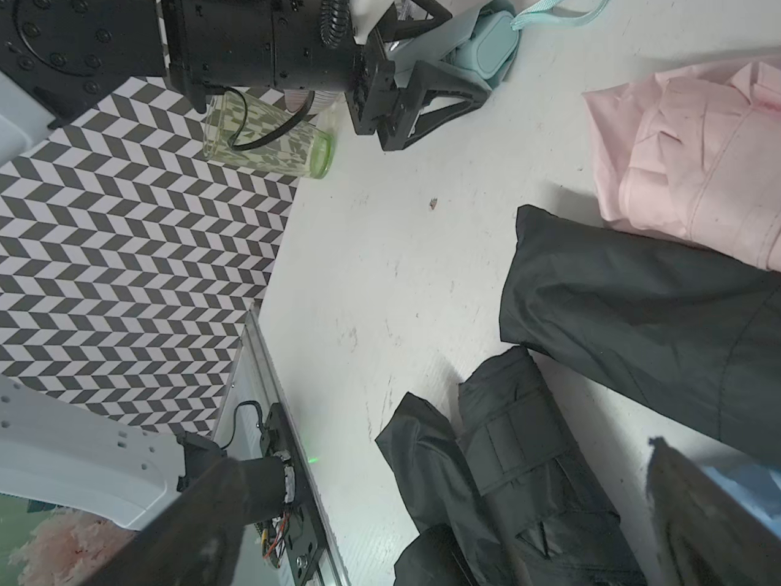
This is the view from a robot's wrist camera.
Is the mint umbrella at x=491, y=41 less than 20 cm from where the fingers end? Yes or no?
no
